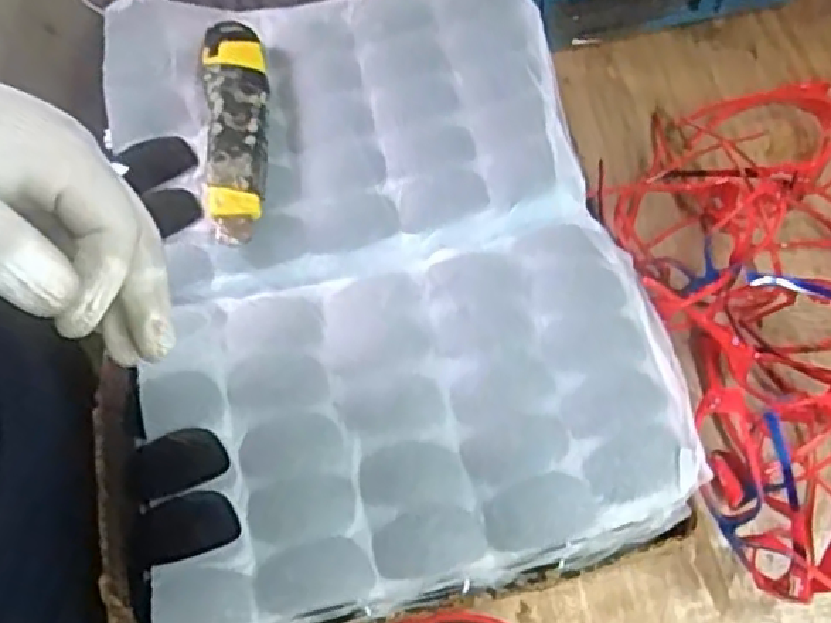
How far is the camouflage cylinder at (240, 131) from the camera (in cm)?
52.1
